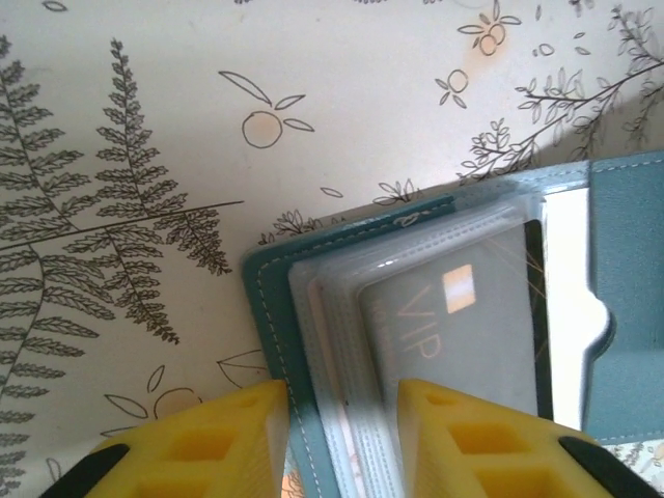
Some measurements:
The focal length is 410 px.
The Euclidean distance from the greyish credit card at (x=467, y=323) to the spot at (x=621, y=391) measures 2.8 inches.
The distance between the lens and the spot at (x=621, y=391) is 5.2 inches.
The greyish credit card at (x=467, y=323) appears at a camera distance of 4.1 inches.
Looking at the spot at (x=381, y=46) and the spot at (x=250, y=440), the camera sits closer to the spot at (x=250, y=440).
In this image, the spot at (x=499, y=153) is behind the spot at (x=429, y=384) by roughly 1.1 inches.
